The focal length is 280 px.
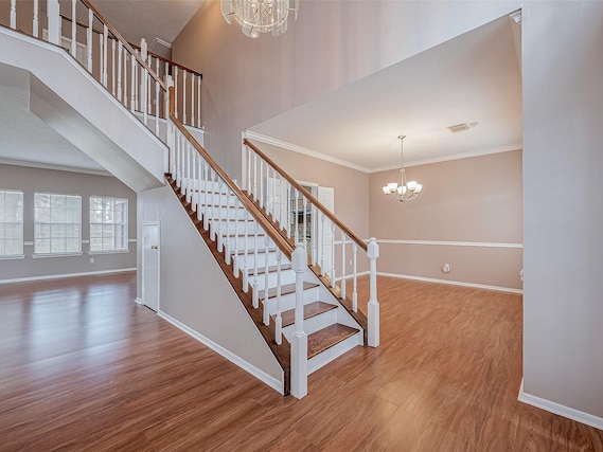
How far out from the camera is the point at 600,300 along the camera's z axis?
171cm

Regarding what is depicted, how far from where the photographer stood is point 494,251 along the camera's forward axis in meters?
5.16

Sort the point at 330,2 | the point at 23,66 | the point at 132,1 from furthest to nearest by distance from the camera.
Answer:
the point at 132,1
the point at 330,2
the point at 23,66

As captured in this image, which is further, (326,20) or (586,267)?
(326,20)

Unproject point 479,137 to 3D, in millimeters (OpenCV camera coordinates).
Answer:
(2790, -1405, 4560)

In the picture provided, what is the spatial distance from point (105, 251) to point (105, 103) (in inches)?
207

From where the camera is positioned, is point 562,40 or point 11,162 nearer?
point 562,40

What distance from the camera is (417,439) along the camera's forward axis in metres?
1.60

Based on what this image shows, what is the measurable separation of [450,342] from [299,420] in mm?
1914

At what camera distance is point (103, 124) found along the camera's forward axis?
286 centimetres

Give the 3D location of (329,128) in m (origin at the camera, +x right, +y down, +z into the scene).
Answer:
(0.38, -1.42, 4.08)

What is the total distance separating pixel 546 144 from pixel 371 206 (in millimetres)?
4926

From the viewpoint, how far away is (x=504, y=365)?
2431 millimetres

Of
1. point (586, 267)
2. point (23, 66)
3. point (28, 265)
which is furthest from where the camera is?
point (28, 265)

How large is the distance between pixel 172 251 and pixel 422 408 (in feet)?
9.33

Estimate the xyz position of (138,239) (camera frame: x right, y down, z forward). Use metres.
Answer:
(-2.49, 0.21, 4.10)

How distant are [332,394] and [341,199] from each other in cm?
441

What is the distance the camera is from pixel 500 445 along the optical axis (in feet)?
5.19

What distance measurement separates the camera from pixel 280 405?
1844 millimetres

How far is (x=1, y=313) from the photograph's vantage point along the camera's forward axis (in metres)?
3.48

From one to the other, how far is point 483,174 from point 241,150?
4412 mm

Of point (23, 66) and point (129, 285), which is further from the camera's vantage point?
point (129, 285)

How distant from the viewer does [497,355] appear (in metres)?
2.62
